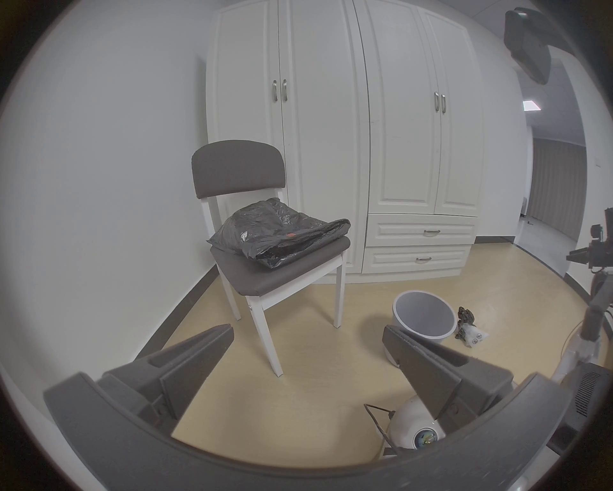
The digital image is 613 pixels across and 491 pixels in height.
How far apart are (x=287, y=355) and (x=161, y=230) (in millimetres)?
826

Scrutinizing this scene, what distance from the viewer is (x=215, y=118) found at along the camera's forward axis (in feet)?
2.079

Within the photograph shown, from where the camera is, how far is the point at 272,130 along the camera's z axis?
66.1 centimetres

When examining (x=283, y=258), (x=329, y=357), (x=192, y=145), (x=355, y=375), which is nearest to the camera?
(x=283, y=258)

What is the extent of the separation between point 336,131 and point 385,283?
89.9cm

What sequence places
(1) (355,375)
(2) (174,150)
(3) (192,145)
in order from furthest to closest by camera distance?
(3) (192,145), (2) (174,150), (1) (355,375)

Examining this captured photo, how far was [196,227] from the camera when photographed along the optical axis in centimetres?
92.5

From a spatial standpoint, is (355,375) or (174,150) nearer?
(355,375)

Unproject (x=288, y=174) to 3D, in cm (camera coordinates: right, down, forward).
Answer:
(-8.2, -34.3, 74.5)

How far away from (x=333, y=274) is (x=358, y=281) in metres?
0.167

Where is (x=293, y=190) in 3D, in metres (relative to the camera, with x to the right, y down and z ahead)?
(-0.061, -0.271, 0.779)

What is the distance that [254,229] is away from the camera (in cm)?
39.5

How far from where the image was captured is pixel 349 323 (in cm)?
72.4

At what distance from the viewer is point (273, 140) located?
26.81 inches

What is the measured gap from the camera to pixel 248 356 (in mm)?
587

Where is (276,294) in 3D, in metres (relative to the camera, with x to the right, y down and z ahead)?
(-0.072, 0.116, 0.387)

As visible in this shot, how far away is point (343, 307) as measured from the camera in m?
0.824

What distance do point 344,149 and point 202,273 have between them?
110.2 centimetres

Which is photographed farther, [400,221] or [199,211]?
[199,211]

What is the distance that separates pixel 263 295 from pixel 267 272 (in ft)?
0.181

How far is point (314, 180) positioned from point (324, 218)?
195mm

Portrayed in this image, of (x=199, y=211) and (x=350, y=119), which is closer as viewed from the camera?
(x=350, y=119)

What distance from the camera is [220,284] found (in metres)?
1.043
